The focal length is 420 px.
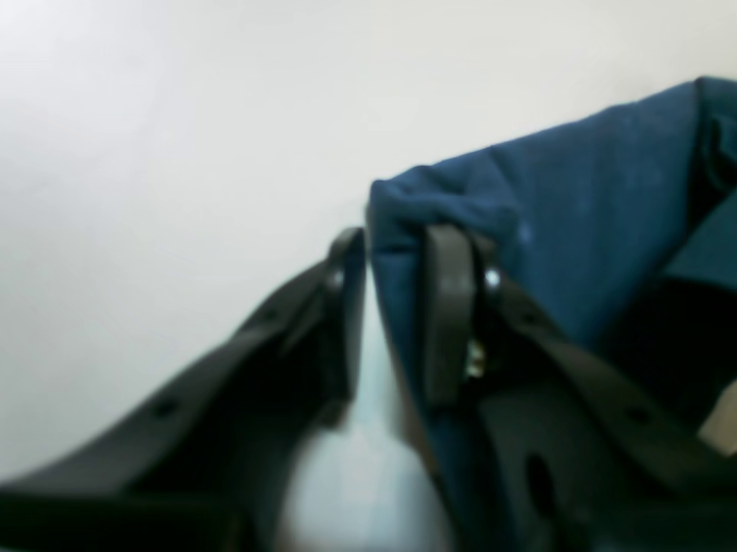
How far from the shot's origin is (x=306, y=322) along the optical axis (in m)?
0.088

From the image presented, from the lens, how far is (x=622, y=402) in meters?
0.061

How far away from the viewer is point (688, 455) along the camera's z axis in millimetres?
50

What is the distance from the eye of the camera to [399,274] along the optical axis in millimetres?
113

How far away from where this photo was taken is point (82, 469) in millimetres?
52

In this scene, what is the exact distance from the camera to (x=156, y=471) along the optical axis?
52 millimetres

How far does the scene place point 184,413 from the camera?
0.200 feet

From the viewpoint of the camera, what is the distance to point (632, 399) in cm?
6.1
